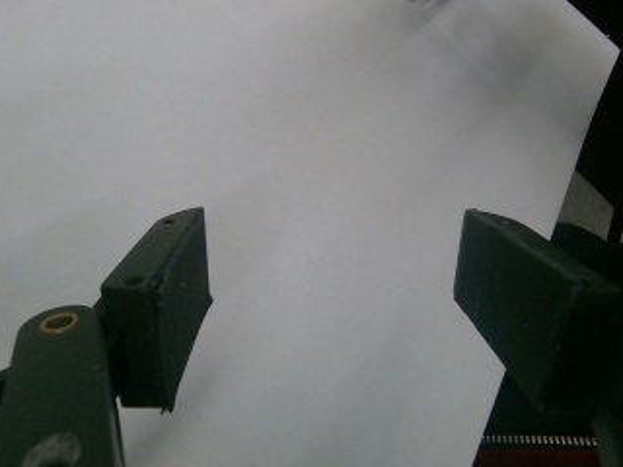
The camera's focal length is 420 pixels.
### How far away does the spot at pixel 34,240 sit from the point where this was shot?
The depth is 14.0 cm.

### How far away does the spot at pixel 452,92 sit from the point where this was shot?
The depth is 29.1 cm.

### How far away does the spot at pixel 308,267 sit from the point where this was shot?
The depth is 18.3 cm.

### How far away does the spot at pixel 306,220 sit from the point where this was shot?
The depth is 19.3 cm.

